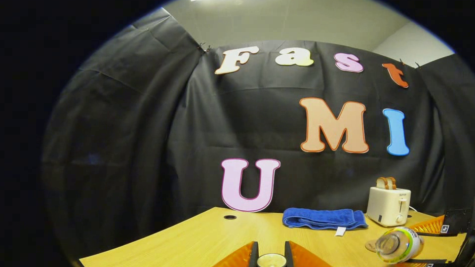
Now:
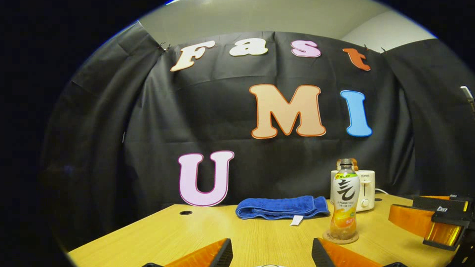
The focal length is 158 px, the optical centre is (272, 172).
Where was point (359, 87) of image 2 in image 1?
[399, 105]
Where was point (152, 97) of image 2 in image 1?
[196, 98]
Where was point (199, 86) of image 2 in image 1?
[247, 92]
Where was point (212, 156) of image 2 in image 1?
[257, 163]
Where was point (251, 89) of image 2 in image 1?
[301, 101]
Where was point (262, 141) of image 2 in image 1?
[309, 154]
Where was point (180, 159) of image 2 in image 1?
[223, 163]
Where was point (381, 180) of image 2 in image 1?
[413, 198]
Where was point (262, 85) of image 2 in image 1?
[311, 98]
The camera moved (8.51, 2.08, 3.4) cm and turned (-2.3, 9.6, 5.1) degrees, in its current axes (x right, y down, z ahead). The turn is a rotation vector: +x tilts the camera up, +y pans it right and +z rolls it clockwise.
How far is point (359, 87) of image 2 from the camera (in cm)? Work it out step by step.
Same point in image 1: (399, 105)
Lens distortion: too large to triangulate
Depth by eye ~ 64.1 cm
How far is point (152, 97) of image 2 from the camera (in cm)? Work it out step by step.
Same point in image 1: (196, 98)
Lens distortion: too large to triangulate
Depth by eye ~ 60.3 cm
